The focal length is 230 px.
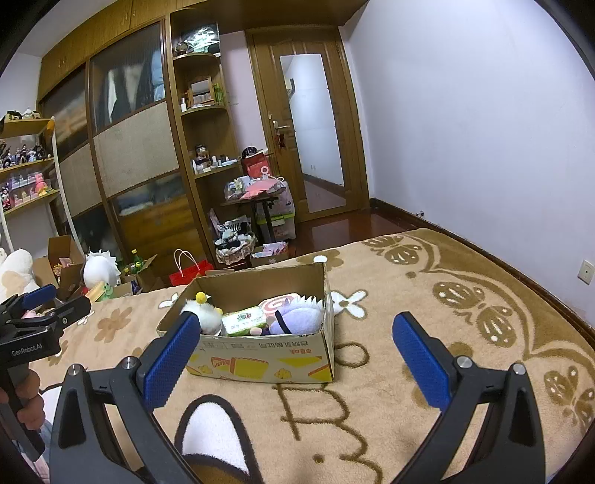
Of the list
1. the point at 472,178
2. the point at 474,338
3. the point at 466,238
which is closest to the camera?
the point at 474,338

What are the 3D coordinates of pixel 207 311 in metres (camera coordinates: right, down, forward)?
(-0.126, 0.090, 0.296)

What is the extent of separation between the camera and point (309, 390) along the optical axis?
26.9 centimetres

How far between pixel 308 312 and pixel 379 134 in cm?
203.3

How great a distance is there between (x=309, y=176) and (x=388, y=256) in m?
1.768

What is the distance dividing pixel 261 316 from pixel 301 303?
5.5 cm

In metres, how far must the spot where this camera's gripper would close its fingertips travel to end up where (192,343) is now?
0.063

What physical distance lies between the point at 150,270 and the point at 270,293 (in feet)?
3.905

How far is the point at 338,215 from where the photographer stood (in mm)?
2323

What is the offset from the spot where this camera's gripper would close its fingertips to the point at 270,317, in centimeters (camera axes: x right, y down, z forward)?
(-3.2, 4.3, 12.2)

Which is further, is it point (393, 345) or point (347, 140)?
point (347, 140)

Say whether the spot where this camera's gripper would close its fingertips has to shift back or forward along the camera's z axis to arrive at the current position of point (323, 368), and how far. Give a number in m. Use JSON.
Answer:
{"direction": "forward", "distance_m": 0.129}

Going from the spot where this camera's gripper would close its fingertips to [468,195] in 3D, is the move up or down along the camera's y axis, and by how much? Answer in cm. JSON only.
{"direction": "up", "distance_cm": 34.5}

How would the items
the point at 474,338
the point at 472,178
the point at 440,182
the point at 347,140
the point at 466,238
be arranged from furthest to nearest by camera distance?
1. the point at 347,140
2. the point at 440,182
3. the point at 466,238
4. the point at 472,178
5. the point at 474,338

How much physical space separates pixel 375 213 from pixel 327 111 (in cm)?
111.1

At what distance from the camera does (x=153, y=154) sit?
1.195 m

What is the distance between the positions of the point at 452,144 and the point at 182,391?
161.0 centimetres

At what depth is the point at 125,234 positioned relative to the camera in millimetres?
1400

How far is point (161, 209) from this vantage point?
142.8 cm

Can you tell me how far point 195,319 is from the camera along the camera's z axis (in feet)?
0.333

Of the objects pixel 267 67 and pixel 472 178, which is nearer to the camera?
pixel 472 178

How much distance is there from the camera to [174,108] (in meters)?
1.107

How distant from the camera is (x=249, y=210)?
1.735 m

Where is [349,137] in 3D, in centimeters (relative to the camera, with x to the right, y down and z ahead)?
(50.1, -106.2, 200.7)

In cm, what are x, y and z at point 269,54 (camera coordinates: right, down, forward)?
(-25.3, -176.5, 155.2)

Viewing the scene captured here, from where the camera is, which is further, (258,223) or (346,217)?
(346,217)

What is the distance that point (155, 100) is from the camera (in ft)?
3.507
